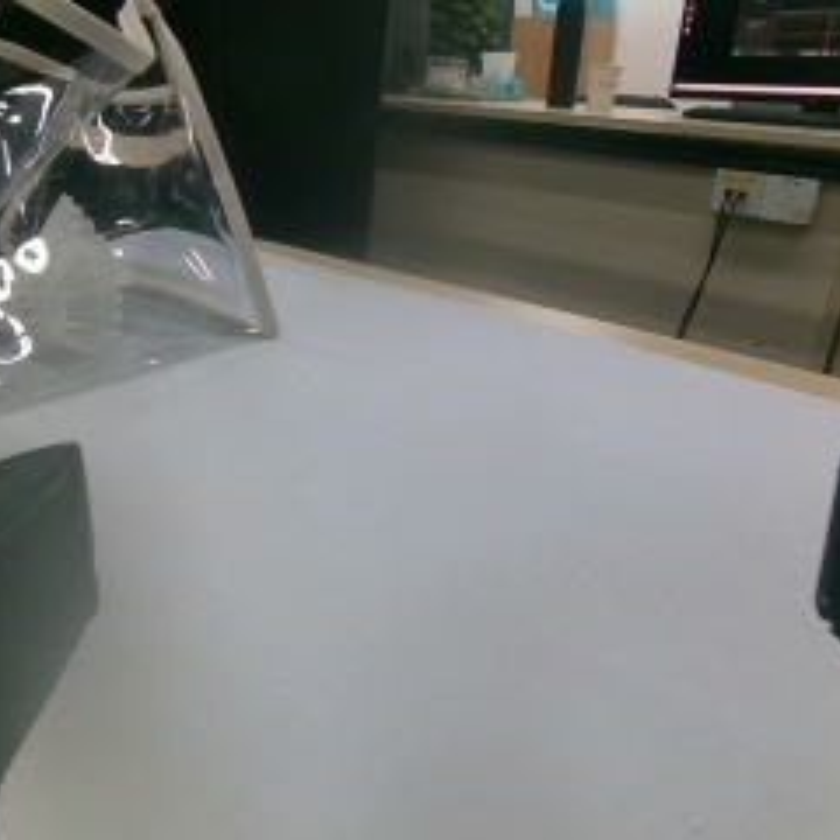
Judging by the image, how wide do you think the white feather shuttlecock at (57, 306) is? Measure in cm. 6.3 centimeters.
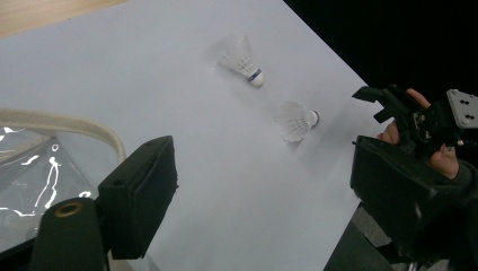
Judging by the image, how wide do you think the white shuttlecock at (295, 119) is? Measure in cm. 6.2 centimeters.
